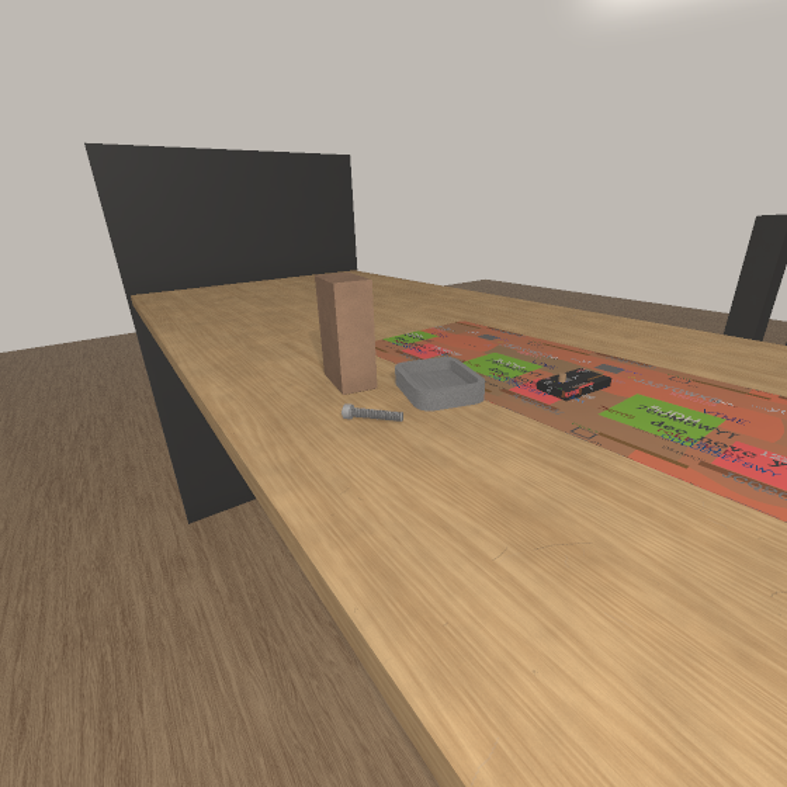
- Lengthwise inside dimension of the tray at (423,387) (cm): 9
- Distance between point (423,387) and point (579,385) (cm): 17
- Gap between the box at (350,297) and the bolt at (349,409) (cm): 5
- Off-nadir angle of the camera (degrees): 67
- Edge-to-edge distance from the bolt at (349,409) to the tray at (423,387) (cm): 3
